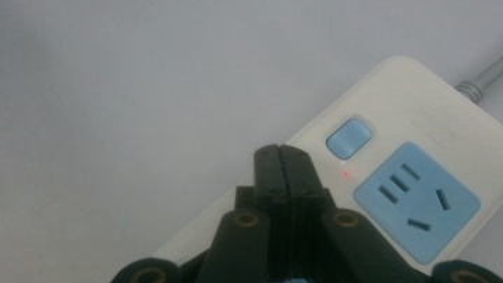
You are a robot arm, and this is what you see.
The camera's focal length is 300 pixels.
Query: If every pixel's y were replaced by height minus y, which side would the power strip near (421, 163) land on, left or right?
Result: Right
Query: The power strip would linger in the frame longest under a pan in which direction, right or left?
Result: Right
